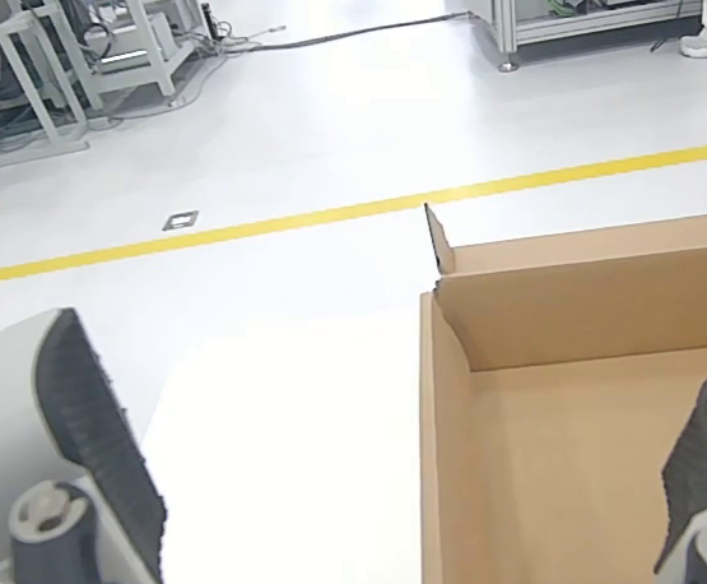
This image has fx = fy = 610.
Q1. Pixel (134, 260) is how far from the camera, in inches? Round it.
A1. 87

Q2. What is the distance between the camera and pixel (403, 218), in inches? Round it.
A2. 81

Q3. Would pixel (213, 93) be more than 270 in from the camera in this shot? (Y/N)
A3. N

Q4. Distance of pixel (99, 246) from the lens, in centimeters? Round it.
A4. 237

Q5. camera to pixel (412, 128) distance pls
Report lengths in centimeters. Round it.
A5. 264

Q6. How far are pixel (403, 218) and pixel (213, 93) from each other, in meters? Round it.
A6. 1.96

